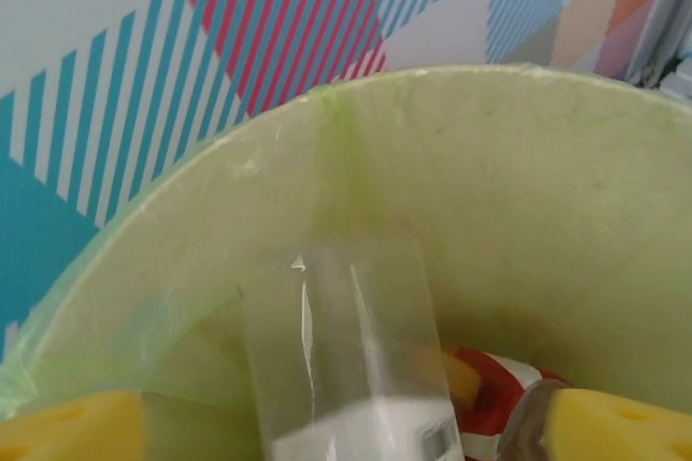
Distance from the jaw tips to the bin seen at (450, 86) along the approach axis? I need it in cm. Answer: Approximately 12.2 cm
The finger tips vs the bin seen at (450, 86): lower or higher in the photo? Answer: Lower
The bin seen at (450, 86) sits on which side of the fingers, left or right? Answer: Right
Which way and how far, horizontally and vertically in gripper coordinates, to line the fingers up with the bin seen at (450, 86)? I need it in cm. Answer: Right: 4.0 cm / up: 4.1 cm
